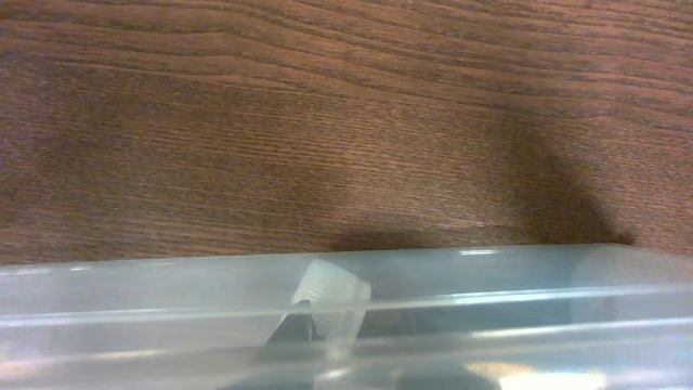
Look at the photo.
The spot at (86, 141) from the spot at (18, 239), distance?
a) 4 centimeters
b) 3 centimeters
a

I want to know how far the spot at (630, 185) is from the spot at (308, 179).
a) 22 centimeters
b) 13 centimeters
b

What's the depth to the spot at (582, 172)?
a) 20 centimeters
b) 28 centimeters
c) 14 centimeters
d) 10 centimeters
c

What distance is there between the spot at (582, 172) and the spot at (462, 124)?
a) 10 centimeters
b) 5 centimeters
b

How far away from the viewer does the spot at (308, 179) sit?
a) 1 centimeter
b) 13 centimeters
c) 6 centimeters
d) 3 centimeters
b

